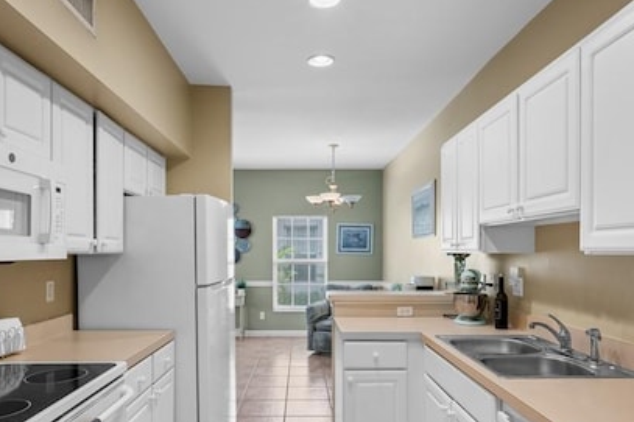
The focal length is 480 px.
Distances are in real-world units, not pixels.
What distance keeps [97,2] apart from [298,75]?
176 centimetres

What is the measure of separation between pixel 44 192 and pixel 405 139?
4.68 meters

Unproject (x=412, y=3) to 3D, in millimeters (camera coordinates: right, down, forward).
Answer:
(499, -1087, 2642)

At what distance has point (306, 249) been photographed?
305 inches

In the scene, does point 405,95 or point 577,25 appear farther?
point 405,95

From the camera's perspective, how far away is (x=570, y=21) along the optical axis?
2.42 m

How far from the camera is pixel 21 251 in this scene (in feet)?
5.29

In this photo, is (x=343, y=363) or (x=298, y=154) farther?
(x=298, y=154)

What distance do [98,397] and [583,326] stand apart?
208 cm

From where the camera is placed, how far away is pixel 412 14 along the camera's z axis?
2765 millimetres

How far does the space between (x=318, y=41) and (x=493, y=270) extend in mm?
1903

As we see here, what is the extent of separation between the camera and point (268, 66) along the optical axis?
11.6 ft

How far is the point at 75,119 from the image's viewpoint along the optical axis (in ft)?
7.64

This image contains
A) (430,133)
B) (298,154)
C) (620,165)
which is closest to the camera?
(620,165)

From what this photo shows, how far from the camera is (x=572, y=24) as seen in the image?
2409 millimetres

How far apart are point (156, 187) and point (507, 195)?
238 centimetres

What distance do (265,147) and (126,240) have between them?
3.53 meters

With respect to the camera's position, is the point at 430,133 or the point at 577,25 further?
the point at 430,133

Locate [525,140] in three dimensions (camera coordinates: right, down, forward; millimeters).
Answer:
(907, -300, 2147)

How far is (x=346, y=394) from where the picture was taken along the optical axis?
2.63m

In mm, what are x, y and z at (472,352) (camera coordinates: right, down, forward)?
(755, 691, 2326)

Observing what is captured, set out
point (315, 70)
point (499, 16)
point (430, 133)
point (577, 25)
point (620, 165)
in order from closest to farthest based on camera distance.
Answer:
1. point (620, 165)
2. point (577, 25)
3. point (499, 16)
4. point (315, 70)
5. point (430, 133)

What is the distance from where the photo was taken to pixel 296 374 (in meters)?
5.19
